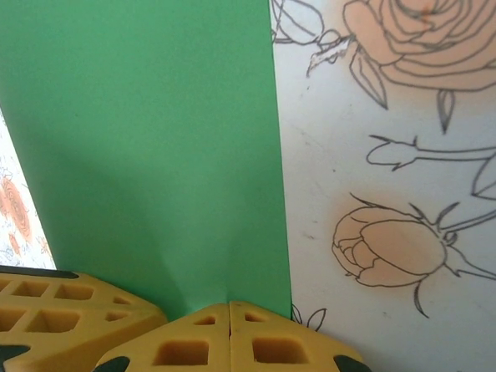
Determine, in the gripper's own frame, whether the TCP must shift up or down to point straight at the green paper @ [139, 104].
up

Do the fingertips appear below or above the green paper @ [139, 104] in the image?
below

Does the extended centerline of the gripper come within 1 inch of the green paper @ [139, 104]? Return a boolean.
false

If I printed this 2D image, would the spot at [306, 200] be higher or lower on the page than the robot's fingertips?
higher

